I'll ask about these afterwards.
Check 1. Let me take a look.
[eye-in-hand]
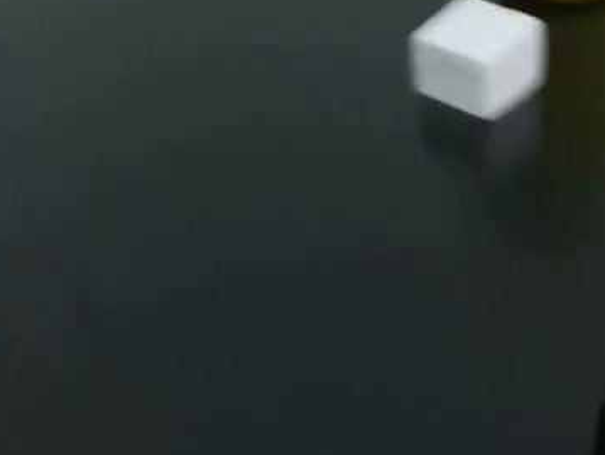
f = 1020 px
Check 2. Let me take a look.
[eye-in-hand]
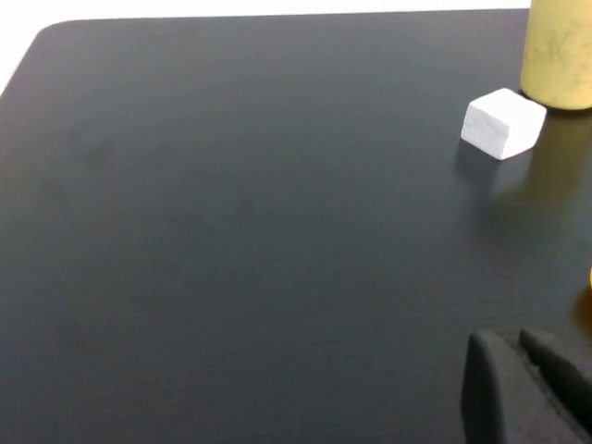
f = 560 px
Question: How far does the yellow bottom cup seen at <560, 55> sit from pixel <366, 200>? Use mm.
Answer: 190 mm

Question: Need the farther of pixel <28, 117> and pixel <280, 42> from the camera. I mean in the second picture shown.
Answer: Pixel <280, 42>

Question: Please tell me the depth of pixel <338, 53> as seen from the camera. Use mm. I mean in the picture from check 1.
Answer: 434 mm

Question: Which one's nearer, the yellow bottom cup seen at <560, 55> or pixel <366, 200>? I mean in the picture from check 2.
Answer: Pixel <366, 200>

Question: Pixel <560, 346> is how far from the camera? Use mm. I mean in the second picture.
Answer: 104 mm

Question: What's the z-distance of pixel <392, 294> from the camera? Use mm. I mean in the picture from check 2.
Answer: 255 mm

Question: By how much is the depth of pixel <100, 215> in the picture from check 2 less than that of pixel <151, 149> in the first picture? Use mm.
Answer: 98 mm

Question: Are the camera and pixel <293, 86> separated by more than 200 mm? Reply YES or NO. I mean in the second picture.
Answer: YES

